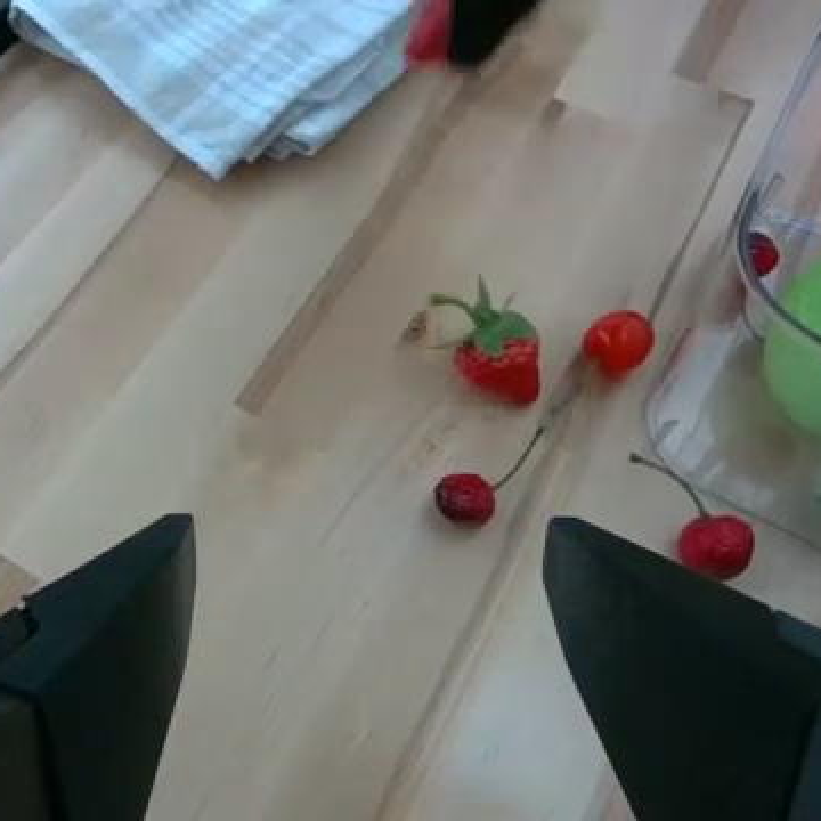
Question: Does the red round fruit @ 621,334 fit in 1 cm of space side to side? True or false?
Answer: False.

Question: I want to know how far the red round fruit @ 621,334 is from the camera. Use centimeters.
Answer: 28.3 cm.

